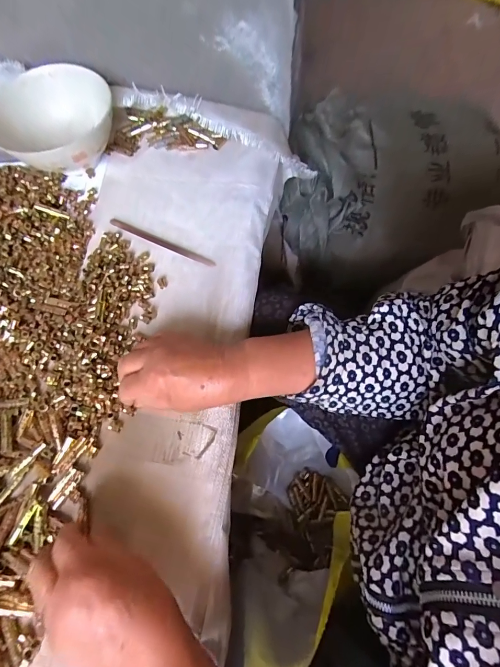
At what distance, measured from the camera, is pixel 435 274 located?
59.2cm

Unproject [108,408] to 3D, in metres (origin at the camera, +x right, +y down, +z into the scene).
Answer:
(-0.145, 0.076, 0.361)

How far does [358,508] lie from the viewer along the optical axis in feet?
1.195

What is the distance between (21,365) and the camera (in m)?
0.383

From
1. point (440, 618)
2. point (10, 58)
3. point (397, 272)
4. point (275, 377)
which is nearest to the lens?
point (440, 618)

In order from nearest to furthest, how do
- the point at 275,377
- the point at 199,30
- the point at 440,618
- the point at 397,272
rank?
the point at 440,618, the point at 275,377, the point at 199,30, the point at 397,272

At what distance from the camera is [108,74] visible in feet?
1.514

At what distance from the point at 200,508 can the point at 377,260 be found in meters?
0.591

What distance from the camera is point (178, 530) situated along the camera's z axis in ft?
1.066

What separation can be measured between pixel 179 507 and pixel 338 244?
55.2 cm

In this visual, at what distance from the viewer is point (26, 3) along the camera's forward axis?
39.2 centimetres

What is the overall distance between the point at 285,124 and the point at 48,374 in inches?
17.56

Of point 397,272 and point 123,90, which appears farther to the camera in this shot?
point 397,272

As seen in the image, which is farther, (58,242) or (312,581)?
(312,581)

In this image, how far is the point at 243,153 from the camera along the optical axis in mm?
460

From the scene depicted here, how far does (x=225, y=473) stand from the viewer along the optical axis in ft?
1.106

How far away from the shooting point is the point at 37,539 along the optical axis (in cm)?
32.2

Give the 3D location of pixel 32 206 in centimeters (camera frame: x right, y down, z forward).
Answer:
(-27.1, -15.8, 43.2)

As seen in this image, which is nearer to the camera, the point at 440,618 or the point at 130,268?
the point at 440,618

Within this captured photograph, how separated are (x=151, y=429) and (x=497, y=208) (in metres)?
0.536

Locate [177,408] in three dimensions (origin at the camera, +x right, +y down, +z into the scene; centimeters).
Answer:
(-6.6, 6.7, 31.7)

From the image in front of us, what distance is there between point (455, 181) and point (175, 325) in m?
0.805

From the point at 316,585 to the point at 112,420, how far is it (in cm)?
40.2
